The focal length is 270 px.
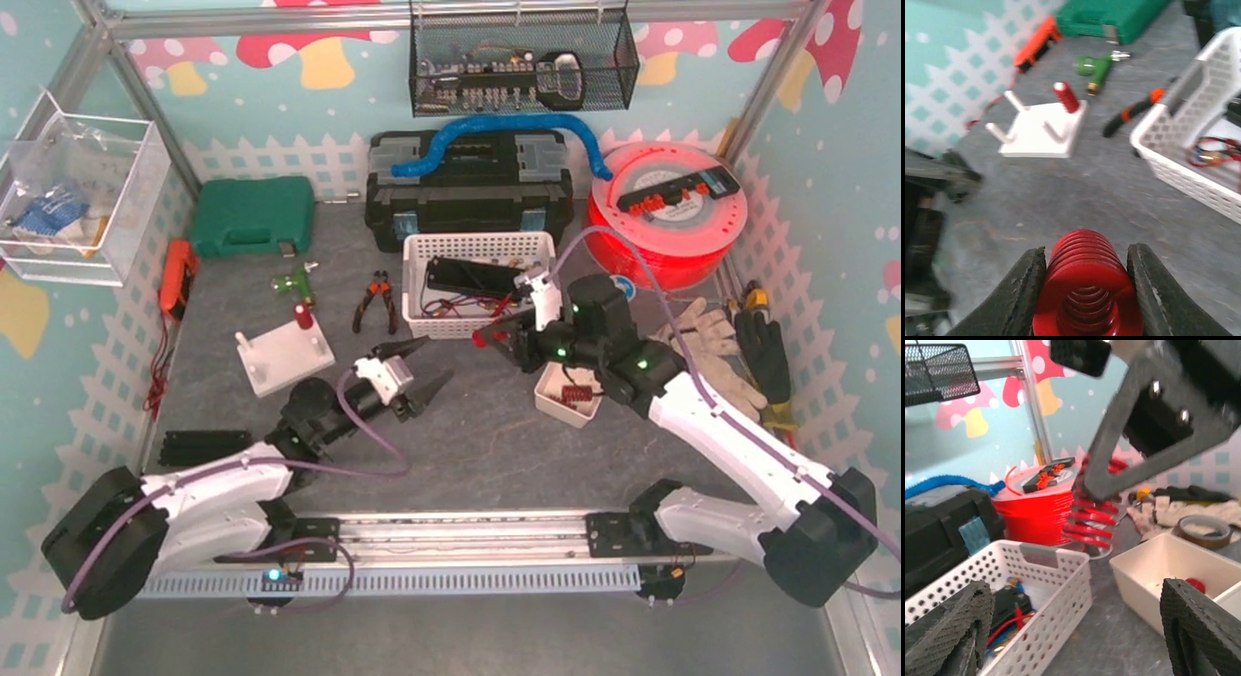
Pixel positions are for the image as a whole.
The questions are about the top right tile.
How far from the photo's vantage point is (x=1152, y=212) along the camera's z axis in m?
0.34

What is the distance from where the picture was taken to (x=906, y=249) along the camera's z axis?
0.614 ft

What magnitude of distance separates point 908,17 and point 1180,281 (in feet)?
2.18

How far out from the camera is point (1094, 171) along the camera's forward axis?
1.373ft

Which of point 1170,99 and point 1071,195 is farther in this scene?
point 1071,195

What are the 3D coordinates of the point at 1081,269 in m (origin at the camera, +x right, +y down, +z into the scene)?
(0.003, 0.030, 0.081)

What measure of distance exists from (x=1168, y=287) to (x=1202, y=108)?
357 mm

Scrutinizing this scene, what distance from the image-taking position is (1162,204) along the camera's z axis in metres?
0.34

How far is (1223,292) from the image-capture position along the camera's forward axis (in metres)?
0.27

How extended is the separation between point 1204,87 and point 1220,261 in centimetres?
21.6

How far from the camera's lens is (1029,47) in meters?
0.70

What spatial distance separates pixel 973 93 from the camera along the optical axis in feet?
2.24

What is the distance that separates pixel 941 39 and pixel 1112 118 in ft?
1.42

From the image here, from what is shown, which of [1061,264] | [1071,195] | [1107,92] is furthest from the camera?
[1107,92]

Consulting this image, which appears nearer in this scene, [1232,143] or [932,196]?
[932,196]

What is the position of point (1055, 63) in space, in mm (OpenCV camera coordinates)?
(-42, -246, 644)

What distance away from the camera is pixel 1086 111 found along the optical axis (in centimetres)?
49.7
